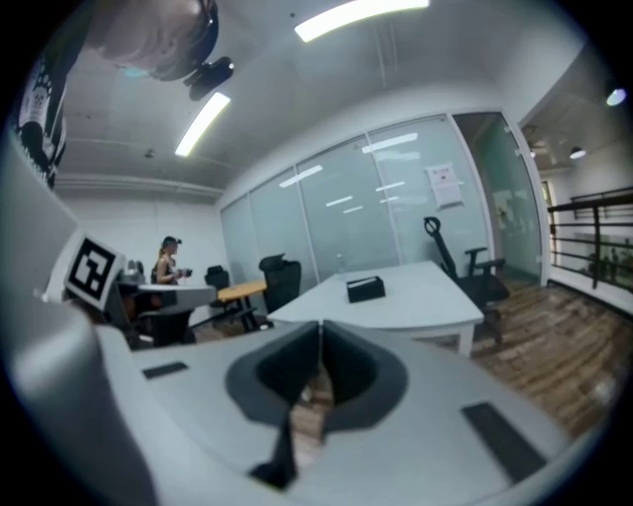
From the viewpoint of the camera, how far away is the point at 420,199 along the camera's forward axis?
1.409m

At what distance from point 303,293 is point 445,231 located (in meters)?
2.032

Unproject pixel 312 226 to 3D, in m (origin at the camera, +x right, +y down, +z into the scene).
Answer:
(-0.119, -0.315, 2.042)

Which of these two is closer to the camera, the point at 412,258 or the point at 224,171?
the point at 412,258

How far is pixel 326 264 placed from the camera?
1992 millimetres

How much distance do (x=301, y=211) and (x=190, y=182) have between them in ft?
10.586

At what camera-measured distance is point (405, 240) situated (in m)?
1.531

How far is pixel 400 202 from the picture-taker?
1.514m

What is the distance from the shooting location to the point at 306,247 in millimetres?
2115

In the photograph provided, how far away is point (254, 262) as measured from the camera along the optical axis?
2665 mm

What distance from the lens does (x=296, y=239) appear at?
217.6cm

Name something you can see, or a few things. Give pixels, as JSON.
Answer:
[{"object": "person", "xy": [169, 262]}]

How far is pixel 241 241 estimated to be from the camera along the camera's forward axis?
2803mm

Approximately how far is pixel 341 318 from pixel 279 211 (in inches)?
79.96

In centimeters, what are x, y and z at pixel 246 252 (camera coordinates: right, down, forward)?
(-145.8, 6.1, 276.0)

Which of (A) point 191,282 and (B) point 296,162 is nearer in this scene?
(B) point 296,162

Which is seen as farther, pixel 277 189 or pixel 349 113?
pixel 277 189

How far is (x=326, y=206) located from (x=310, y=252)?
681mm
